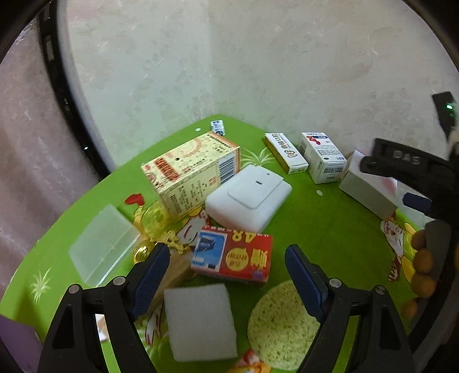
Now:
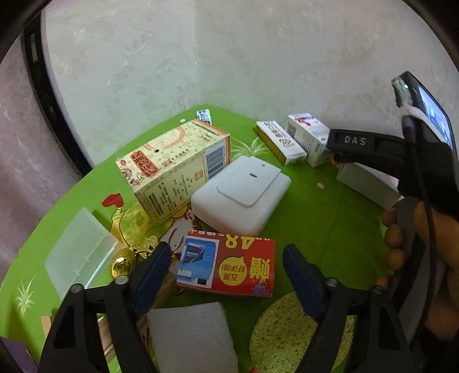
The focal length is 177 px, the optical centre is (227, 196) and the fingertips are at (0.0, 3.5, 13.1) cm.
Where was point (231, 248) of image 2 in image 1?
[237, 241]
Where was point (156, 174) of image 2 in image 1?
[177, 179]
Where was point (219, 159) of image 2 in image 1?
[230, 168]
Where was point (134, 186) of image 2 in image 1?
[158, 188]
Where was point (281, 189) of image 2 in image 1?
[283, 194]
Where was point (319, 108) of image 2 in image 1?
[321, 121]
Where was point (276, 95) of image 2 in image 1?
[282, 108]
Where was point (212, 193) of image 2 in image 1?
[223, 197]
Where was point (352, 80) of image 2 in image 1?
[352, 95]
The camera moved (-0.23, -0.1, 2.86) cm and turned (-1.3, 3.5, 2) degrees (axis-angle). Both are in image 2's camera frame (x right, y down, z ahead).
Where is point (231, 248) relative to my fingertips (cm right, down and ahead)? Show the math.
In image 1: (237, 241)
Lens distortion: small
With the camera's turn undone = (237, 241) rotated by (1.3, -3.5, -2) degrees = (228, 236)
Parallax in y = 236 − 248 = -12 px
Pixels from centre = 236 − 196 = 40 px
Depth = (focal length × move down − pixels from centre × move ahead) ÷ parallax = (177 × (-0.1) − 40 × 2.86) ÷ (-12) = (-17.7 − 114.4) ÷ (-12) = -132.1 ÷ (-12) = 11.0 cm
Right of the camera = (x − centre x) × depth ÷ focal length = (231 − 227) × 11.0 ÷ 177 = 0.2 cm
Down from the camera = (y − centre y) × depth ÷ focal length = (248 − 196) × 11.0 ÷ 177 = 3.2 cm
Offset = (right, down, depth) − fingertips = (0.2, 3.2, 11.0) − (0.0, 3.5, 13.1) = (0.2, -0.3, -2.1) cm
Would the fingertips close on that exact spot? yes
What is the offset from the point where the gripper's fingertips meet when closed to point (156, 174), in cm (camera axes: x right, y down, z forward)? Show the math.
In image 1: (177, 179)
Lens distortion: small
With the camera's turn undone = (177, 179) rotated by (1.3, -3.5, -2) degrees = (164, 177)
Parallax in x = 164 − 156 = 8 px, too small to triangulate
Depth by eye ≈ 12.2 cm
Right of the camera ≈ -5.2 cm
Down from the camera ≈ -1.6 cm
Offset = (right, down, depth) − fingertips = (-5.2, -1.6, 12.2) − (0.0, 3.5, 13.1) = (-5.2, -5.1, -0.9) cm
Would the fingertips close on that exact spot? no
